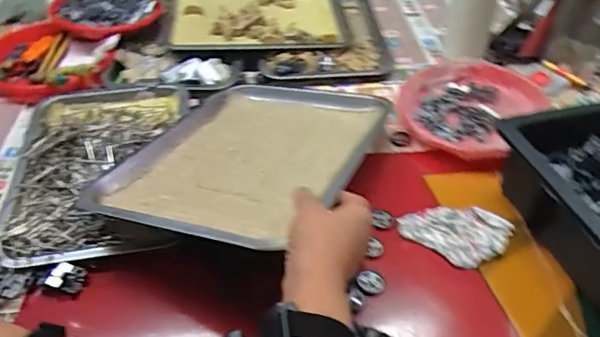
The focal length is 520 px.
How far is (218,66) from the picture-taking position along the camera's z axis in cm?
81.8

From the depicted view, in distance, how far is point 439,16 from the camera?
102.5 centimetres

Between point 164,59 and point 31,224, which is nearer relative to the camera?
point 31,224

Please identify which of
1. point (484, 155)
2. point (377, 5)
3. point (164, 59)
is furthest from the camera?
point (377, 5)

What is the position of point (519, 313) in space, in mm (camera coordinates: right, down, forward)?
(213, 141, 501)

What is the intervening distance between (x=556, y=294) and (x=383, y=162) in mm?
267

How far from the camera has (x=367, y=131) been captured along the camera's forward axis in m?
0.66

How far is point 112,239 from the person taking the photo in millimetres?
562

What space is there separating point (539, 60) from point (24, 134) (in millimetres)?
783

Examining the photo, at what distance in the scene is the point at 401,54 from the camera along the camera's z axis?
883 mm

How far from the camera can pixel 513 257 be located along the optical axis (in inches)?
21.35

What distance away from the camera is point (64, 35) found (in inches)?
33.94

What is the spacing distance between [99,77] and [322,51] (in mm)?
352

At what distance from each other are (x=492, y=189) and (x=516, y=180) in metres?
0.04

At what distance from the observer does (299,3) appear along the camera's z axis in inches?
40.17

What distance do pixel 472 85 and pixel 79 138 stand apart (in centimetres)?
55.8

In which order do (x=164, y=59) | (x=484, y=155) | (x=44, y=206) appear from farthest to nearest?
1. (x=164, y=59)
2. (x=484, y=155)
3. (x=44, y=206)

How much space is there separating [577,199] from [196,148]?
43.9 centimetres

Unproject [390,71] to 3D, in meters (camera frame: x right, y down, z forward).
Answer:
(0.144, -0.154, 0.820)

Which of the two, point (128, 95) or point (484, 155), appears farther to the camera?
point (128, 95)

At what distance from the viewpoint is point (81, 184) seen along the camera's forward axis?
1.979 ft

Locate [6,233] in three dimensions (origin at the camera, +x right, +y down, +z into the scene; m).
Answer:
(-0.318, 0.070, 0.559)
